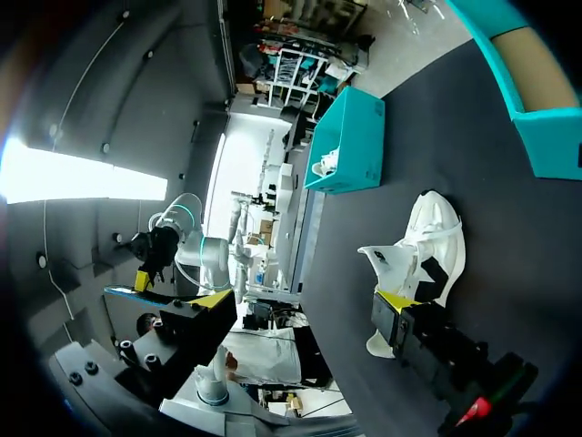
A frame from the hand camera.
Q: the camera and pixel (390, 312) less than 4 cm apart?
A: No.
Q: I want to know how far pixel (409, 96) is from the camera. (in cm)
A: 37.2 cm.
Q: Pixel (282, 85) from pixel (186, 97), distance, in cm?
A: 222.5 cm.
